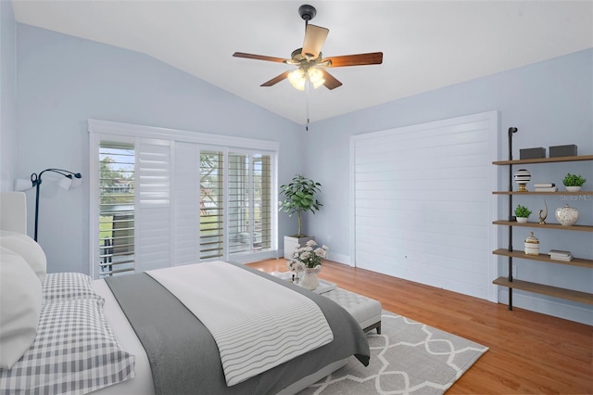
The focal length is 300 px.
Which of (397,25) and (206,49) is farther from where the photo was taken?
(206,49)

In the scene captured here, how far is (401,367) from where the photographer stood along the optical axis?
7.32ft

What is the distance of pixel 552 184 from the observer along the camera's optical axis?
2971 millimetres

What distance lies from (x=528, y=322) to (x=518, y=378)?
115 centimetres

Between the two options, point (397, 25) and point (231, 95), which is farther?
point (231, 95)

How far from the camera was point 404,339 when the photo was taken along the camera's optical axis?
2625 mm

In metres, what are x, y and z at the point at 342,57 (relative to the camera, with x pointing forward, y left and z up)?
(2.52, -0.38, 1.17)

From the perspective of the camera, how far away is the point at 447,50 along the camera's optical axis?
3.21 metres

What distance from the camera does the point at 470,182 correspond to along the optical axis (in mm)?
3723

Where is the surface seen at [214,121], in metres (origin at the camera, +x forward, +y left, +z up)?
(4.91, 1.34, 1.23)

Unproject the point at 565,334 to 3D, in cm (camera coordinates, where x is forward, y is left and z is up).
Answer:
(274, -245, -125)

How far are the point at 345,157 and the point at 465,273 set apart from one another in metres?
2.57

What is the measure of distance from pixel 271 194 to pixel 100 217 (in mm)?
2772

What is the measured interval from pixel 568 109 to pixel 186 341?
3954 millimetres

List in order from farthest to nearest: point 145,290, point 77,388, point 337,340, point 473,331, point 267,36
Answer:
point 267,36, point 473,331, point 145,290, point 337,340, point 77,388

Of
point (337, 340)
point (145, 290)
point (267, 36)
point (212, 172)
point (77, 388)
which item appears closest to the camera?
point (77, 388)

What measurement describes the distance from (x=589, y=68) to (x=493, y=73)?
83cm

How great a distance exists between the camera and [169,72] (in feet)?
14.5

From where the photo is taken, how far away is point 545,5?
249 centimetres

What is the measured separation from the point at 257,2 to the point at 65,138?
284cm

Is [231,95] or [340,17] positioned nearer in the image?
[340,17]

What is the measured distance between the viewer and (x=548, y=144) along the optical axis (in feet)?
10.3

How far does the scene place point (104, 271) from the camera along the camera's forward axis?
395cm
